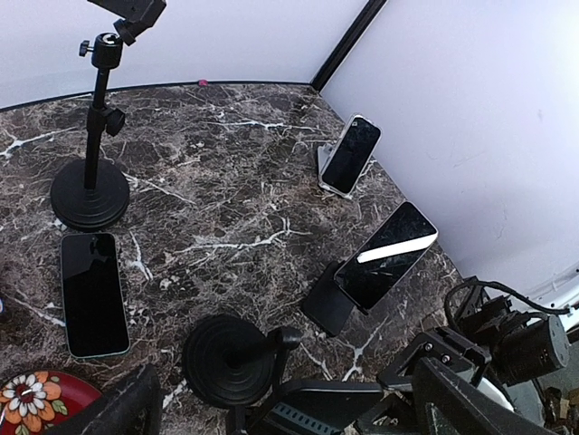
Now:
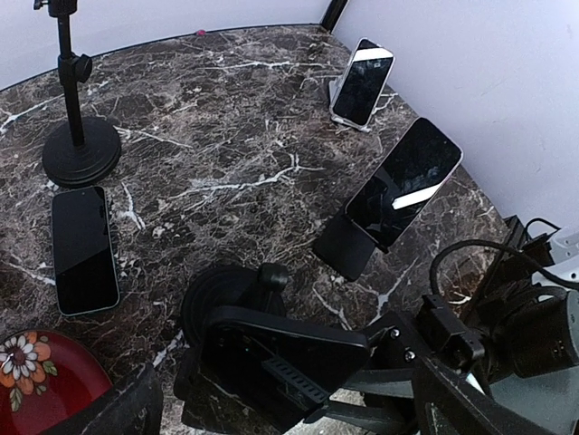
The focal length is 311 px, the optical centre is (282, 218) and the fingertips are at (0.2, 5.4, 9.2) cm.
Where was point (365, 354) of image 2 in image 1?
[378, 398]
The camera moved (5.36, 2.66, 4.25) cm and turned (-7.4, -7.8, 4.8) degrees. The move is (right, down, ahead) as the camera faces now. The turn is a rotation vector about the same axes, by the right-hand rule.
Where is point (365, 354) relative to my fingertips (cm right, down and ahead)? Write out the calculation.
Same point in image 1: (378, 398)
Lens distortion: too large to triangulate
Estimated depth ≈ 11.8 cm
Right of the camera ≈ 3.5 cm
Down from the camera ≈ 5.7 cm
From the fingertips = (right, down, depth) - fingertips = (3.5, 5.7, 11.8) - (0.2, 5.4, 9.2) = (3.3, 0.3, 2.6) cm
Between the fingers? no
